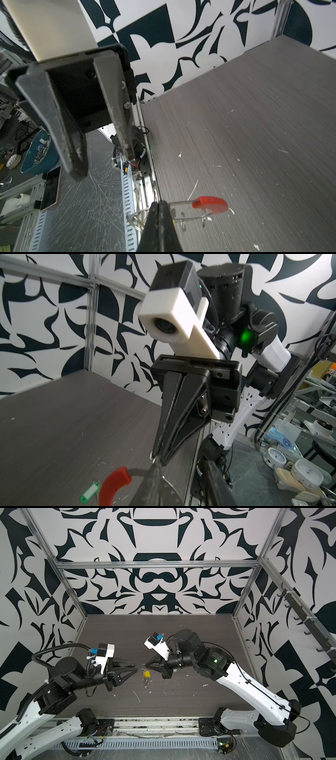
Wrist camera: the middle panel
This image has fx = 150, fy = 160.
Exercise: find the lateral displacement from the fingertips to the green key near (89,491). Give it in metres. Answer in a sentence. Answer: To be in line with the green key near (89,491), the fingertips should slide 0.24 metres to the left.
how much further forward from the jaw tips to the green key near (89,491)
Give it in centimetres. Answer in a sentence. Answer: The fingertips would draw even with the green key near (89,491) after a forward move of 18 centimetres.
